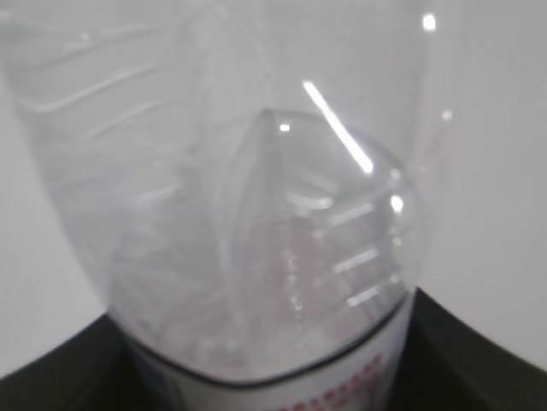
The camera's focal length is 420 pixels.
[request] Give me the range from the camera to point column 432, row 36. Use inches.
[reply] Roughly 14.5 in.
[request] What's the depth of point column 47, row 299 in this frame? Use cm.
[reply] Roughly 35.5 cm.
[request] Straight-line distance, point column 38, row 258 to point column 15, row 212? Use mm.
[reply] Roughly 45 mm.
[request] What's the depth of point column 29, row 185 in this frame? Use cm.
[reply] Roughly 34.6 cm.
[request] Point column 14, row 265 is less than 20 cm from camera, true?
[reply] No.
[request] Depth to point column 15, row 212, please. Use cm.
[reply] Roughly 32.6 cm.
